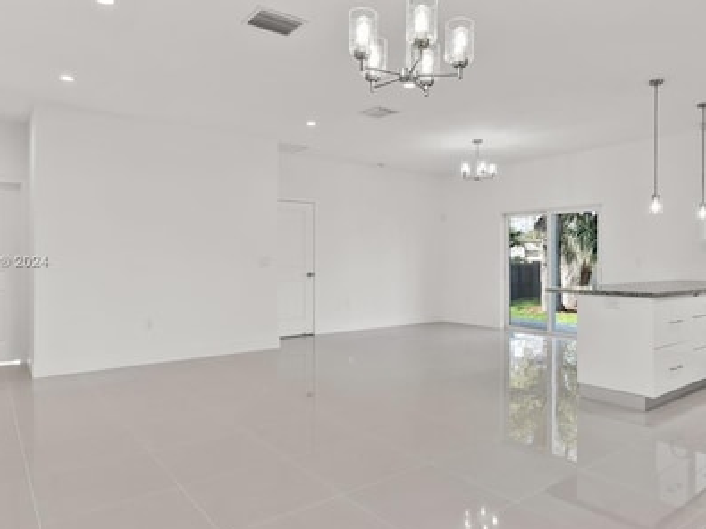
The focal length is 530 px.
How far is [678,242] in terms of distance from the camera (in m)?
6.36

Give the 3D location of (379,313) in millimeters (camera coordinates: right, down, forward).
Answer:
(487, 838, 9031)

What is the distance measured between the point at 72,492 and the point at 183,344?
3566mm

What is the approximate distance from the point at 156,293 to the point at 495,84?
4.29 metres

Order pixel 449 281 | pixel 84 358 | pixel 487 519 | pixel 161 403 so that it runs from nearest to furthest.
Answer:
1. pixel 487 519
2. pixel 161 403
3. pixel 84 358
4. pixel 449 281

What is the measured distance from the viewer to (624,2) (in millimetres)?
3128

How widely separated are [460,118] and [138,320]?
167 inches

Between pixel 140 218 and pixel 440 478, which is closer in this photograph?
pixel 440 478

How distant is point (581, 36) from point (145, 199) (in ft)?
15.6

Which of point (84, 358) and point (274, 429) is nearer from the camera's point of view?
point (274, 429)

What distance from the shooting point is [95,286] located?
5.85 m

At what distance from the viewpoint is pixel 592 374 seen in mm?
4418

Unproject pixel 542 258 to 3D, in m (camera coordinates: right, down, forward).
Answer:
(3.10, -0.10, 8.39)

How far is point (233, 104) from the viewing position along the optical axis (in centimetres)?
545

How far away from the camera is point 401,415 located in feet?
13.2

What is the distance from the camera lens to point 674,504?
2.47m

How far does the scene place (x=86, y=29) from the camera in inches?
148

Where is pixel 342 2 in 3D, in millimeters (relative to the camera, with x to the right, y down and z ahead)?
(-55, -1608, 3256)

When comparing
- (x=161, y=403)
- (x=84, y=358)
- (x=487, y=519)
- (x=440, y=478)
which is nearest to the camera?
(x=487, y=519)

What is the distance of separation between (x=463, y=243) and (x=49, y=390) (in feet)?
21.8

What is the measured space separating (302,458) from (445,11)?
2891 mm

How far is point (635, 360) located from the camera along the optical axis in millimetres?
4100

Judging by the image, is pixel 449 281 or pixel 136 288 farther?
pixel 449 281
